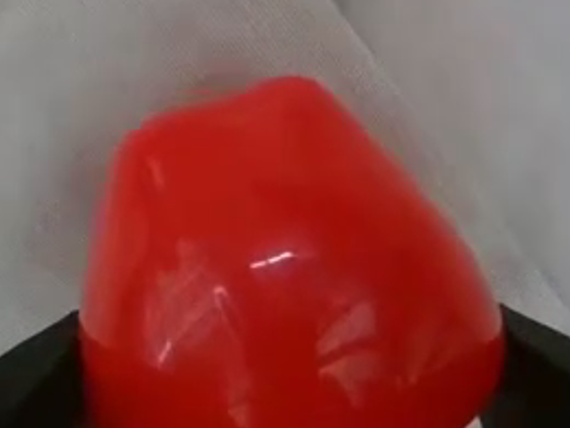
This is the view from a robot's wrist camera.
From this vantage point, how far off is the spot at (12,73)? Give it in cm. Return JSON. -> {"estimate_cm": 10.8}
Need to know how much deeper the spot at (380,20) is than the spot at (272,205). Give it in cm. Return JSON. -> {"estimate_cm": 3.2}
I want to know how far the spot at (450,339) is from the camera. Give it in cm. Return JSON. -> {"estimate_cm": 8.6}
